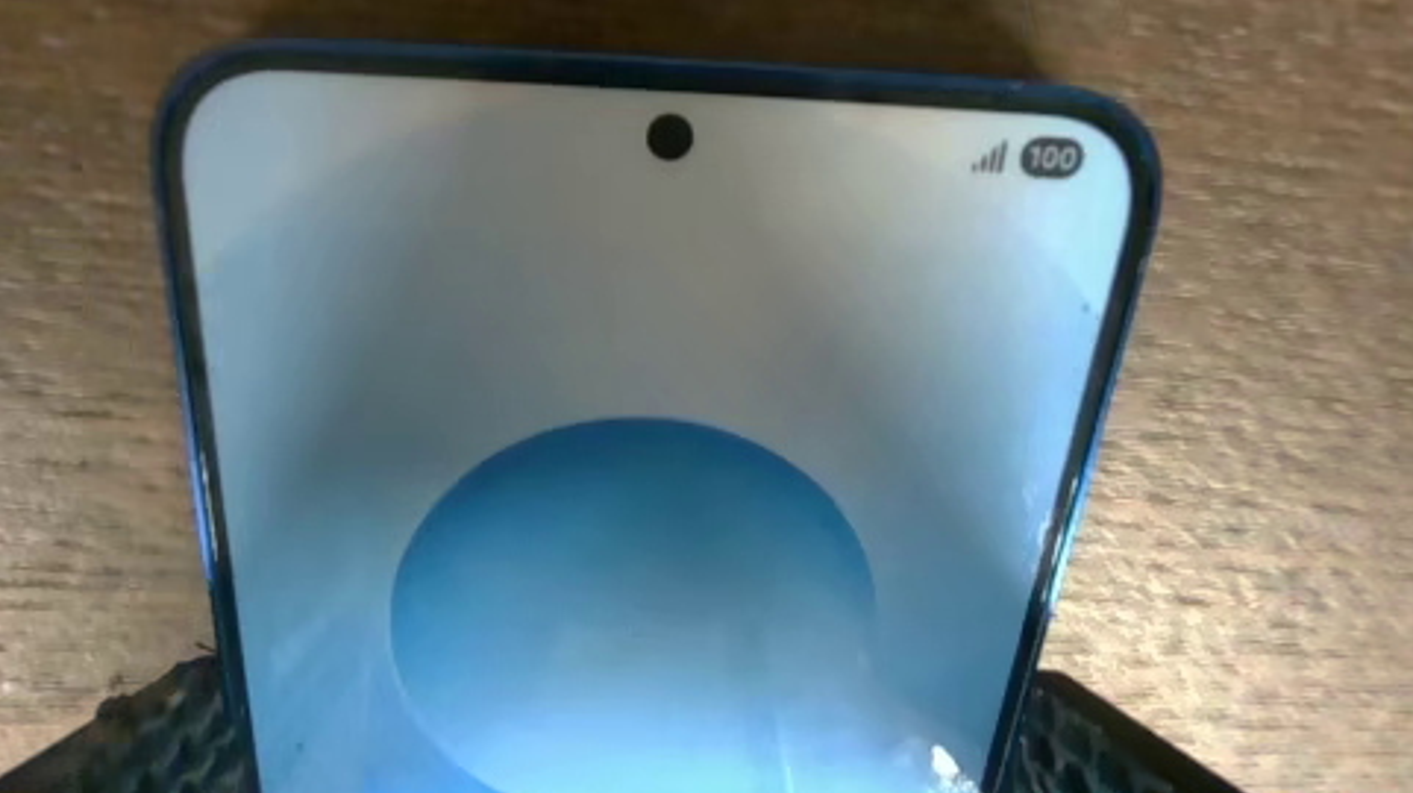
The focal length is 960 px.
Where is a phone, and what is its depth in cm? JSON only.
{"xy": [650, 324], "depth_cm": 7.4}
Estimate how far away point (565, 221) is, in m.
0.071
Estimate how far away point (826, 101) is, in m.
0.069
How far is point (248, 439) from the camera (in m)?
0.077
